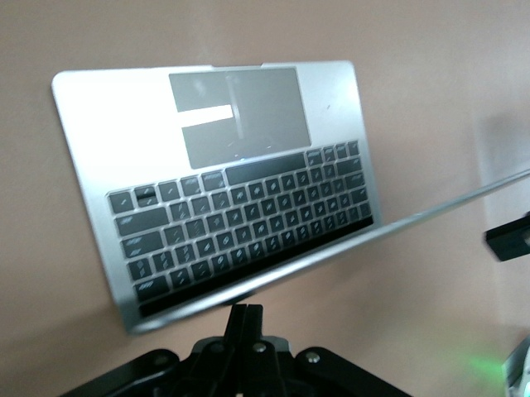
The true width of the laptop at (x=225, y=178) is 0.213 m.
